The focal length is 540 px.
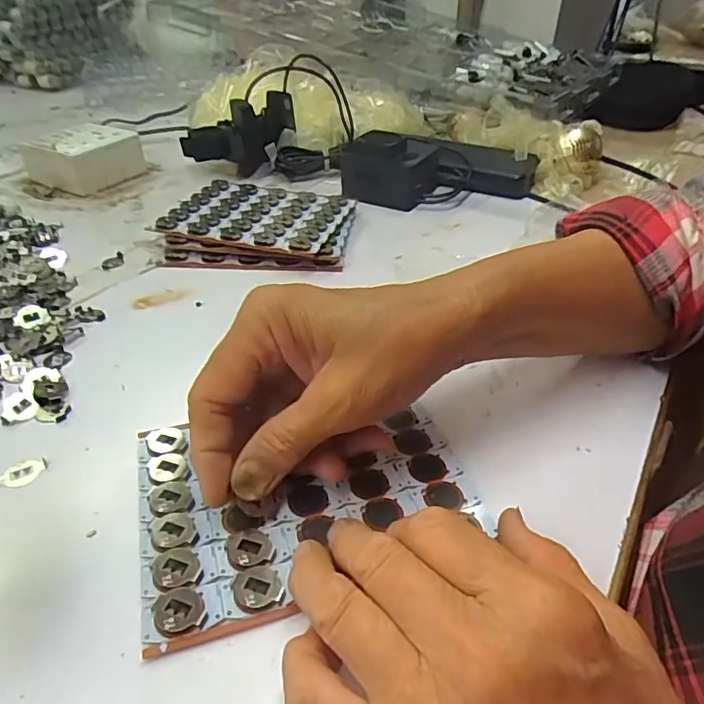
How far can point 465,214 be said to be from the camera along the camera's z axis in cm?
51.5

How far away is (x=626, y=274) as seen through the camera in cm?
27.7

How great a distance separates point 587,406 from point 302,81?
0.49 metres

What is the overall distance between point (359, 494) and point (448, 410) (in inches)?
2.96

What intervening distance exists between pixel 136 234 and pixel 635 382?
406 mm

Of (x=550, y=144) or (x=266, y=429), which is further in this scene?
(x=550, y=144)

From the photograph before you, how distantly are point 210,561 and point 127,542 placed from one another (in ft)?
0.13

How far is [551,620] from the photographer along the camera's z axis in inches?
5.69

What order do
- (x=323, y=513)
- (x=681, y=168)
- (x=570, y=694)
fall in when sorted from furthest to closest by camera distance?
1. (x=681, y=168)
2. (x=323, y=513)
3. (x=570, y=694)

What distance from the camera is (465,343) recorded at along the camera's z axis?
242 millimetres

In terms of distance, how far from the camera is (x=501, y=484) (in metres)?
0.26

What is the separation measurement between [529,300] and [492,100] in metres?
0.41

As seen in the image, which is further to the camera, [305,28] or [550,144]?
[305,28]

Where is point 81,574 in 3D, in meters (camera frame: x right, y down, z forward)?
(-0.112, 0.092, 0.223)

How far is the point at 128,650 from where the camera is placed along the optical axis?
0.20 metres

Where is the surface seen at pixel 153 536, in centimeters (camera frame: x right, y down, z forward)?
(-8.5, 7.9, 23.2)

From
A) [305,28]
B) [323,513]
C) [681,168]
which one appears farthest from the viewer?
[305,28]

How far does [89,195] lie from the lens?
537 mm

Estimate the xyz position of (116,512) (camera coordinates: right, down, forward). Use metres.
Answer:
(-0.107, 0.073, 0.246)

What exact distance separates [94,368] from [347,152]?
0.31 metres

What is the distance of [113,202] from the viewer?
53.1cm

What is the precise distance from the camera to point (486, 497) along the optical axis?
25.2cm

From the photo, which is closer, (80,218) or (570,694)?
(570,694)
